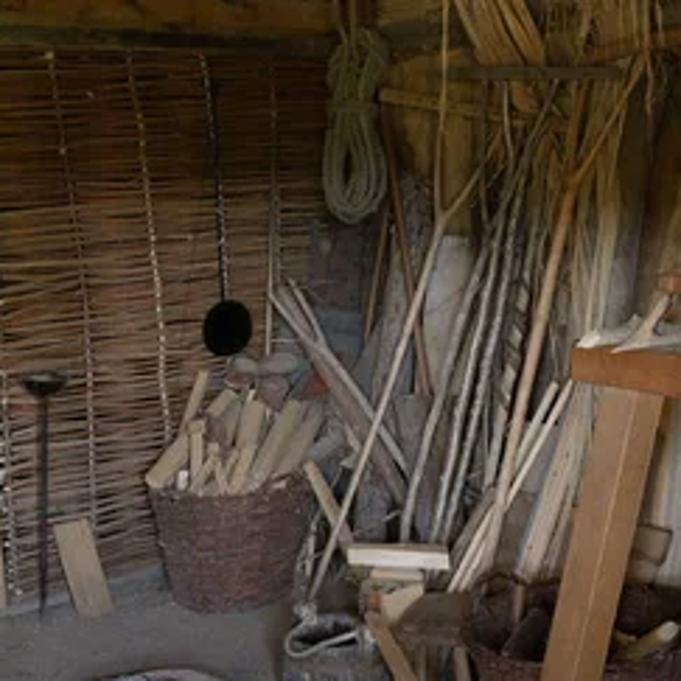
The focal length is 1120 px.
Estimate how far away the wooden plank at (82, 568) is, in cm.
436.7
